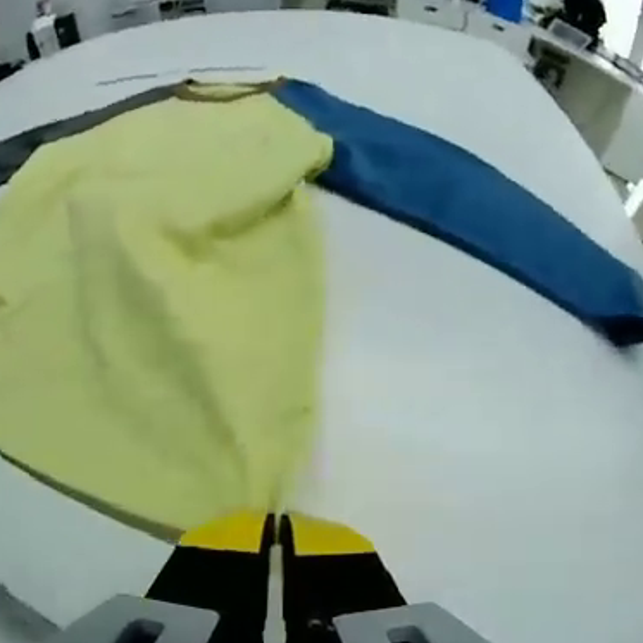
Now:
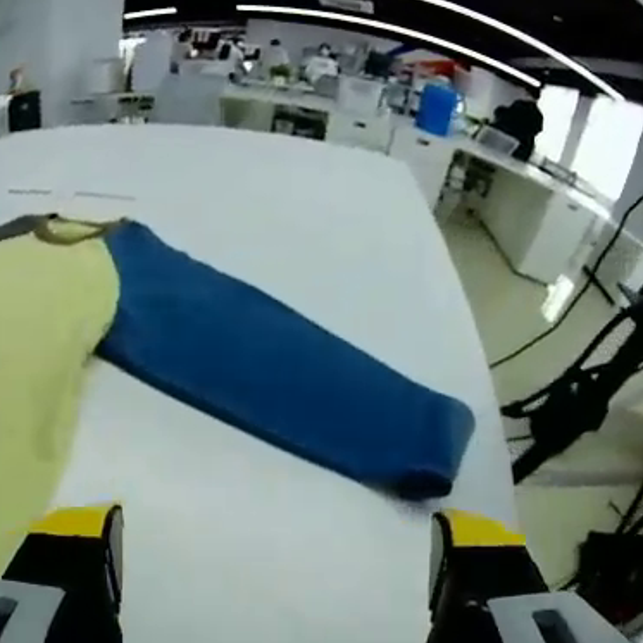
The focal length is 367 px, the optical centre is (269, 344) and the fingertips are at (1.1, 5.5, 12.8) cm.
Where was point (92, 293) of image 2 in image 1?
[284, 137]
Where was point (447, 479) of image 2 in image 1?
out of view
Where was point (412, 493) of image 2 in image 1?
[621, 338]
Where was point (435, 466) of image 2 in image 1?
[642, 314]
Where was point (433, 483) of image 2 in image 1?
[641, 329]
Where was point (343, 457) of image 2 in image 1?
[569, 297]
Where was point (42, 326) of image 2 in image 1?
[234, 167]
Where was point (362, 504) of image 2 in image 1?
[593, 342]
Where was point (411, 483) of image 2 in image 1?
[623, 327]
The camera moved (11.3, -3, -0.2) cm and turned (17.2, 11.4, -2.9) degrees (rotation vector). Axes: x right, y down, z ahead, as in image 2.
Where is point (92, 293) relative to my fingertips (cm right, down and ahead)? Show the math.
Same point in image 1: (284, 137)
Lens distortion: too large to triangulate
Estimated depth: about 29.0 cm
Right of the camera: about -15.4 cm
Down from the camera: about -4.4 cm
From the fingertips = (right, down, depth) - fingertips = (-15.4, -4.4, 29.0) - (1.1, 5.5, 12.8) = (-16.5, -9.9, 16.2) cm
Between the fingers? no
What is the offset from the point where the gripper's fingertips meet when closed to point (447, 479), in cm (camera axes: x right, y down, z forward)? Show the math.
Same point in image 1: out of view, so can't triangulate
Estimated depth: about 18.1 cm
Right of the camera: about 10.2 cm
Down from the camera: about 7.7 cm
From the fingertips = (right, down, depth) - fingertips = (10.2, 7.7, 18.1) - (1.1, 5.5, 12.8) = (9.1, 2.2, 5.3) cm
Between the fingers? no
